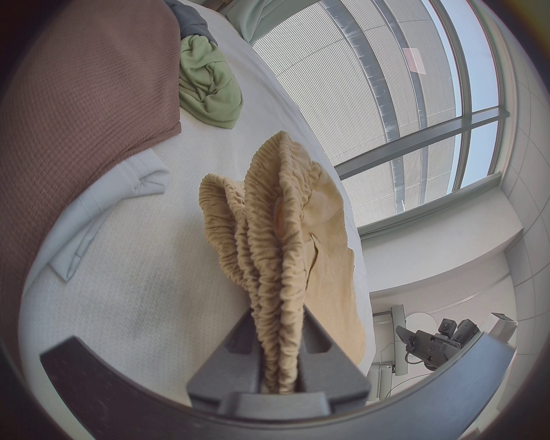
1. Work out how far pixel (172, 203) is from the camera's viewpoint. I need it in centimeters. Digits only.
8.7
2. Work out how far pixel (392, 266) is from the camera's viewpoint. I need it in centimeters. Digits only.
152.5
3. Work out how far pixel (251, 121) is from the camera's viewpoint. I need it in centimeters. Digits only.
21.0
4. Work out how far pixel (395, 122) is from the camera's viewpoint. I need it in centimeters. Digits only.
92.9
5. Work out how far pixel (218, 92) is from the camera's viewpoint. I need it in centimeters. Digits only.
12.0
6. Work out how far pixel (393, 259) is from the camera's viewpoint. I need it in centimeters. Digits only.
155.2
